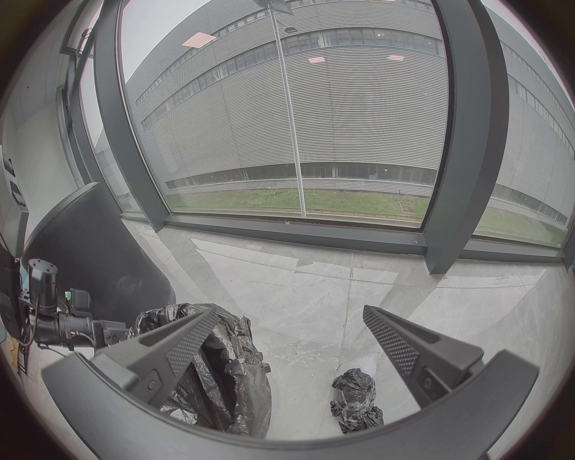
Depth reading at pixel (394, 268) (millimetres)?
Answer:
425 millimetres
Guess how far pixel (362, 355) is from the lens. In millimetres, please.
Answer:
271 millimetres
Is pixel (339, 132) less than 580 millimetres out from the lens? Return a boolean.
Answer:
True
